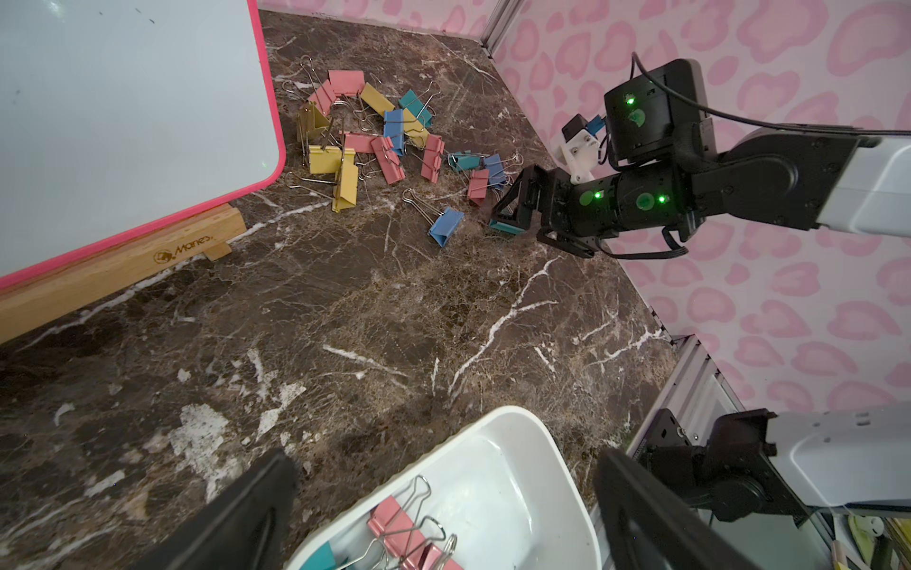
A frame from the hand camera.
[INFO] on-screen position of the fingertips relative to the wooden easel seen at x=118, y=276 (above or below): below
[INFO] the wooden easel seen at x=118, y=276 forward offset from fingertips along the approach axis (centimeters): 12
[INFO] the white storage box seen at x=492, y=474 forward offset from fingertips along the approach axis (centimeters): 14
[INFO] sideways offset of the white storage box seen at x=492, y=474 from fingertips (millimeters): 47 to the right
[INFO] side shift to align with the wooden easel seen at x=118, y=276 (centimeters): 21 to the left
